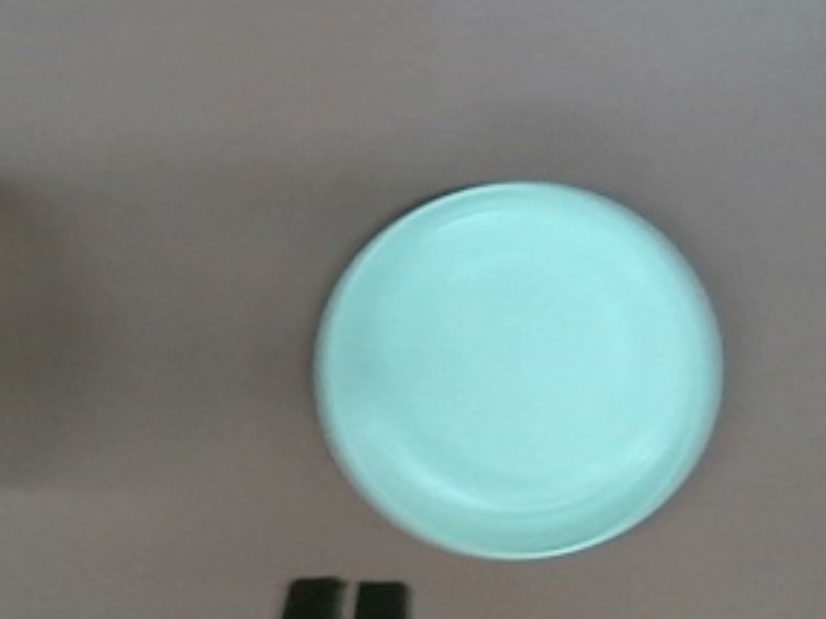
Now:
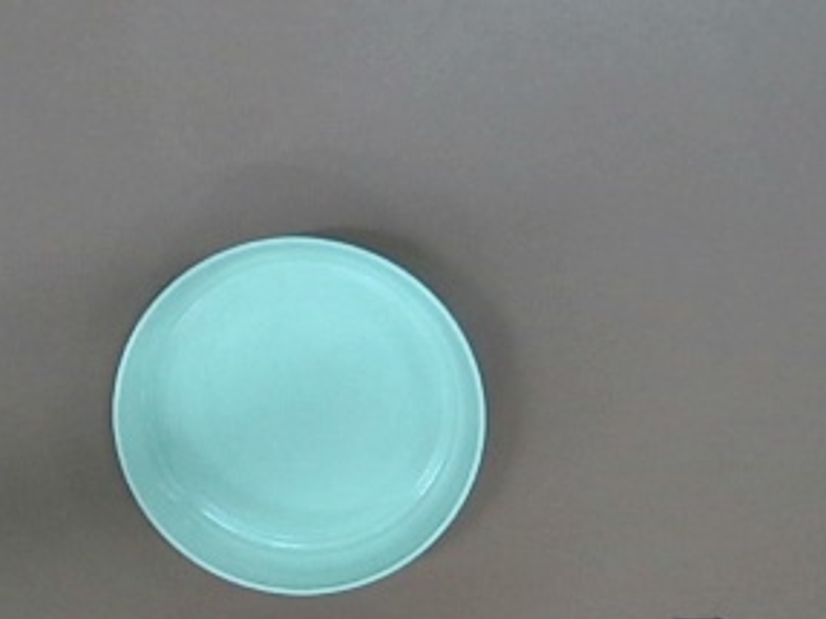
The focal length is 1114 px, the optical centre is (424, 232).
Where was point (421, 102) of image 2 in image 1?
[725, 81]
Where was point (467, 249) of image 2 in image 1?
[728, 243]
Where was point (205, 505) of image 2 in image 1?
[392, 435]
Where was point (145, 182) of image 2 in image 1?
[417, 93]
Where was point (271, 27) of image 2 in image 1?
out of view
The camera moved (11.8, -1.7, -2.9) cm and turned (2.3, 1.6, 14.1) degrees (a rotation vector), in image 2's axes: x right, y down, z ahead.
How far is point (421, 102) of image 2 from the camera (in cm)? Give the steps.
In image 1: (725, 81)
Lens distortion: small
Without the rotation = (725, 81) rotated by (-2.3, -1.6, -14.1) degrees = (651, 63)
Disparity in x = 651 - 421 = 230 px
Pixels from centre = 651 - 424 = 227 px
Depth = (focal length · move right - pixels from centre · move ahead) / disparity = (1114 · 11.8 - 227 · (-2.9)) / 230 = (13145.2 - (-658.3)) / 230 = 13803.5 / 230 = 60.0 cm
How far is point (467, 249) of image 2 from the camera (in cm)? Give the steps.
In image 1: (728, 243)
Lens distortion: small
Without the rotation = (728, 243) rotated by (-2.3, -1.6, -14.1) degrees = (694, 217)
Disparity in x = 694 - 467 = 227 px
Pixels from centre = 694 - 424 = 270 px
Depth = (focal length · move right - pixels from centre · move ahead) / disparity = (1114 · 11.8 - 270 · (-2.9)) / 227 = (13145.2 - (-783)) / 227 = 13928.2 / 227 = 61.4 cm
